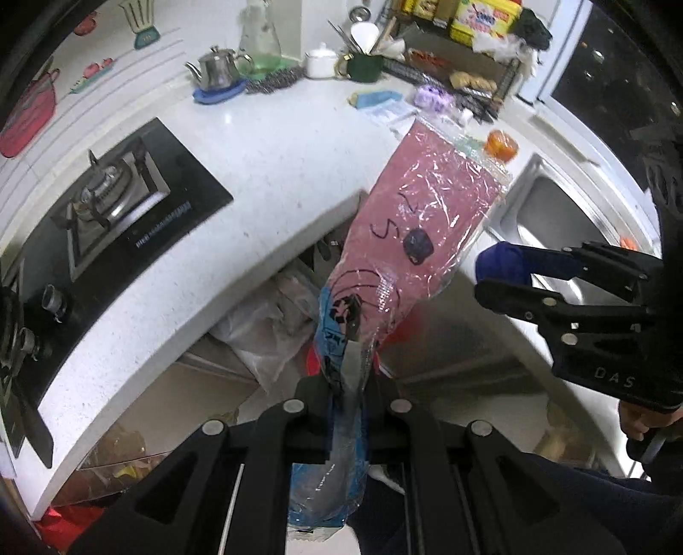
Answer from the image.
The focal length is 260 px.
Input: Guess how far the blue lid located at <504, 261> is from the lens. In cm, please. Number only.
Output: 13.7
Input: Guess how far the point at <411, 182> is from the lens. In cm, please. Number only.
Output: 9.1
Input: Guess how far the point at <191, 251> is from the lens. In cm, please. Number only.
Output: 25.6
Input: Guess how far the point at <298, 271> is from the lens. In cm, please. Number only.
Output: 70.8
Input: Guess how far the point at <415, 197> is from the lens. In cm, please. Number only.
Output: 9.1
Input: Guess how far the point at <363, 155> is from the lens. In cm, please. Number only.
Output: 34.6
